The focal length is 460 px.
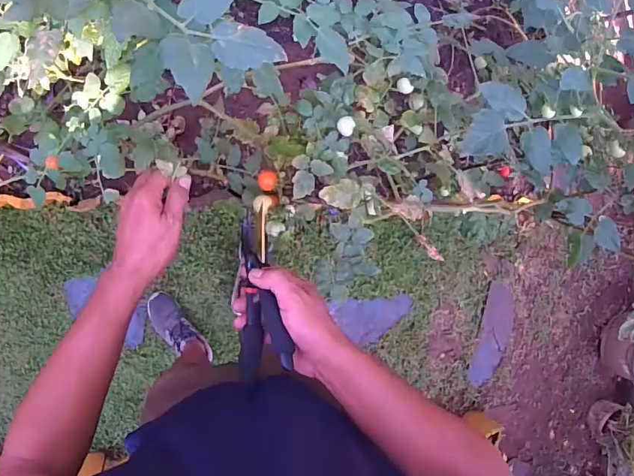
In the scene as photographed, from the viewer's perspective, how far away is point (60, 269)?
123.3 cm

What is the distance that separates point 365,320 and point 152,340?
70.0 cm

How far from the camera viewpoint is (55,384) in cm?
35.6

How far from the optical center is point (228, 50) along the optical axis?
0.28m

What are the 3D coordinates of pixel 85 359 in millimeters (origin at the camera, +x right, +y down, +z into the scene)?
(-215, 114, 382)

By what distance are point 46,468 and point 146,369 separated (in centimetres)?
110.0

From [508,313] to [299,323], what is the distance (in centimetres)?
156.3

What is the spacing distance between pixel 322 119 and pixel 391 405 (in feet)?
1.02

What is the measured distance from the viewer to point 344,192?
0.47 m

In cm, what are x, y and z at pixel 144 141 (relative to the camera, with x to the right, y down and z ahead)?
(-24.3, -13.8, 61.3)

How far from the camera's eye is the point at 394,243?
62.09 inches

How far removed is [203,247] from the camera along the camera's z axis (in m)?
1.38

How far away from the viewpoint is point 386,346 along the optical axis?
160.9cm

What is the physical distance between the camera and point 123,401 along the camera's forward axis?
1337mm

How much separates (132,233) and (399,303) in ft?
4.19

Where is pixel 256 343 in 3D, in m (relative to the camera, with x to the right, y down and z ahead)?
(-0.070, 0.123, 0.526)

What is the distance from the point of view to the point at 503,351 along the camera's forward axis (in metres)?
1.79

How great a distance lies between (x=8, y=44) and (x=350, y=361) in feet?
1.35
